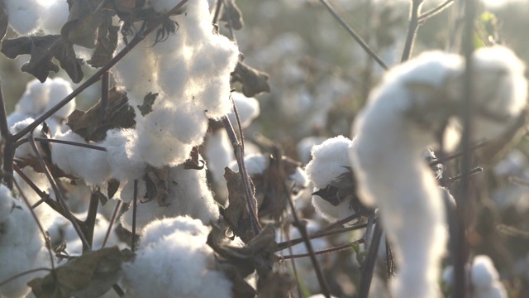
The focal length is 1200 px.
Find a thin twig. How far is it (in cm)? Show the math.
Position in the image: (58, 192)
Edge pixels: (30, 132), (88, 247)
Size in pixels = sqrt((88 - 30)**2 + (247 - 132)**2) = 129 px
Physical size ~ 9.1 cm
Distance = focal length * physical size / size in pixels = 1200 * 9.1 / 129 = 84.7 cm
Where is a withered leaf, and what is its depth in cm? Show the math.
Position in the image: (237, 206)
Edge pixels: (231, 169), (245, 242)
Size in pixels = sqrt((245 - 231)**2 + (242 - 169)**2) = 74 px
Physical size ~ 5.5 cm
Distance = focal length * physical size / size in pixels = 1200 * 5.5 / 74 = 89.2 cm
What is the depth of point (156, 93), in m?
0.838
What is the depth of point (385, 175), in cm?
62.3
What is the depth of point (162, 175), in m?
0.873
